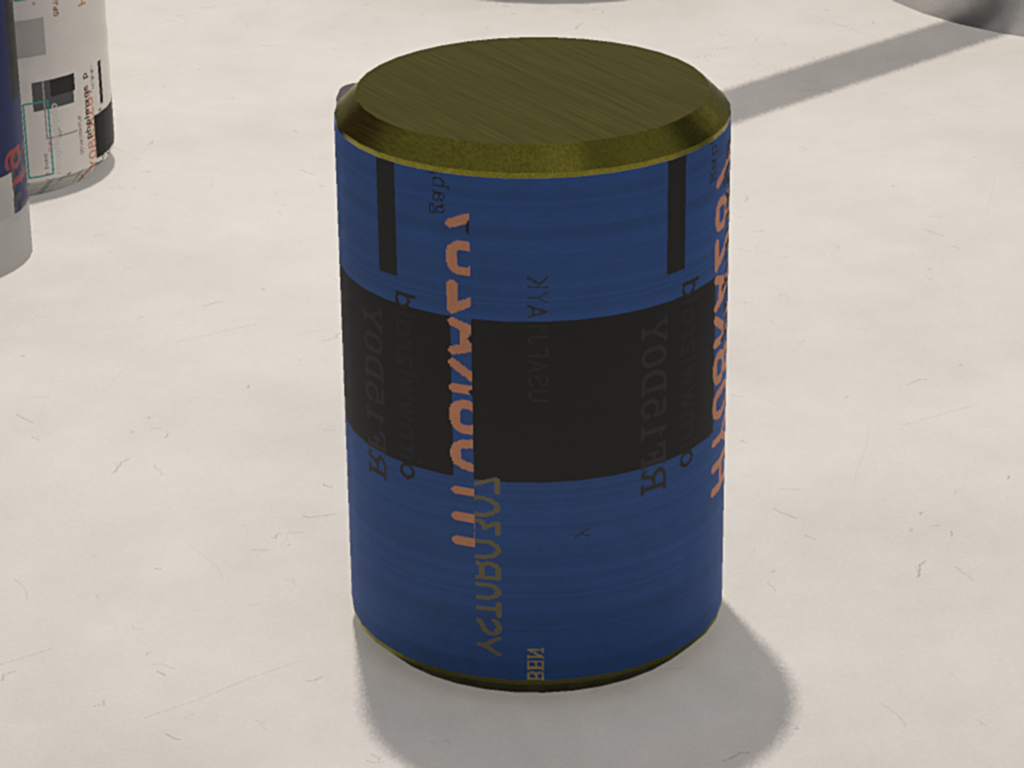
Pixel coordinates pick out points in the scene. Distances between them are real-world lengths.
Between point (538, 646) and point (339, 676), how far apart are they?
0.042m

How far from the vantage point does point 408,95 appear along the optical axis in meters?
0.537

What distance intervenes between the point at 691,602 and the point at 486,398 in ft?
0.210

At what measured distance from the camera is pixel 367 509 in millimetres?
555

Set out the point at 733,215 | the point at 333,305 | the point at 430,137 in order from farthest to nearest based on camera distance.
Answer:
the point at 733,215 > the point at 333,305 > the point at 430,137

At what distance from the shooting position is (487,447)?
1.740 ft

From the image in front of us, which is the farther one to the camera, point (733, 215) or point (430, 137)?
point (733, 215)

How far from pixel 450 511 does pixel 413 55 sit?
0.090m

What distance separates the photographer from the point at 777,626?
0.577 meters

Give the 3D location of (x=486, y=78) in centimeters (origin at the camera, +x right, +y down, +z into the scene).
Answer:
(-0.5, -5.7, 54.6)

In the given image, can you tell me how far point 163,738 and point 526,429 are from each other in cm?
8.9

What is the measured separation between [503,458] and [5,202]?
0.266 metres

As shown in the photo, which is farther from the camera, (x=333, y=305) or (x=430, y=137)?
(x=333, y=305)

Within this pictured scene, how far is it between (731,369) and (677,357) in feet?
0.542

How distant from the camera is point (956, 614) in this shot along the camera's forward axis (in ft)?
1.906

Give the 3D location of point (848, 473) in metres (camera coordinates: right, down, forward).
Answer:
(0.074, 0.020, 0.643)

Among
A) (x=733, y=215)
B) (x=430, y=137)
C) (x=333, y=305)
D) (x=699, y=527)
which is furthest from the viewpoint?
(x=733, y=215)

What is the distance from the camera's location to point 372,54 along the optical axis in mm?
940

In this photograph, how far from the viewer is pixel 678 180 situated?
20.47 inches

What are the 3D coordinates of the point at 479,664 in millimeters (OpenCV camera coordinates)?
(-6, 53, 549)

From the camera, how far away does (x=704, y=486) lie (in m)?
0.552

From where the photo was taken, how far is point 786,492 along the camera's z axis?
2.080 feet

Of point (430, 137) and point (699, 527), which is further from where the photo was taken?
point (699, 527)
